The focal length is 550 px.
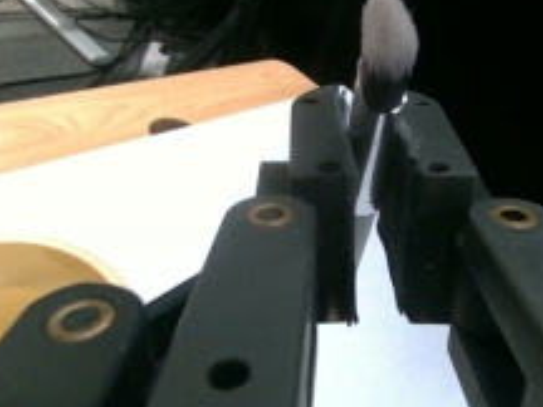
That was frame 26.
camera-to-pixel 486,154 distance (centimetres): 138
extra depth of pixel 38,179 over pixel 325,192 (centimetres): 31
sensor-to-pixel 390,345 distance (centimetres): 39
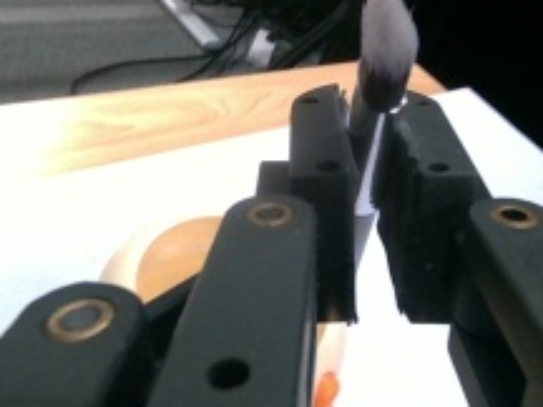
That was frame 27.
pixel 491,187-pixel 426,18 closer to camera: pixel 491,187
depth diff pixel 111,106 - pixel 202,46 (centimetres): -140
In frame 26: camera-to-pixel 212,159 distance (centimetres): 48
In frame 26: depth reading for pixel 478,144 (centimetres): 138
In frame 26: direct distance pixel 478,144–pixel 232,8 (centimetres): 84
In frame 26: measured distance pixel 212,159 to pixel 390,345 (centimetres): 22
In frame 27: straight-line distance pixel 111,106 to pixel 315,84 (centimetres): 23
